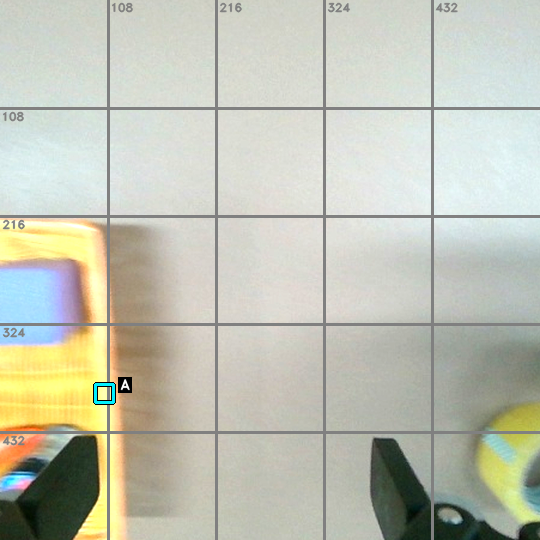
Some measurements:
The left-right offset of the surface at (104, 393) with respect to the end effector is 11.5 cm left.
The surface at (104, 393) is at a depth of 36.5 cm.
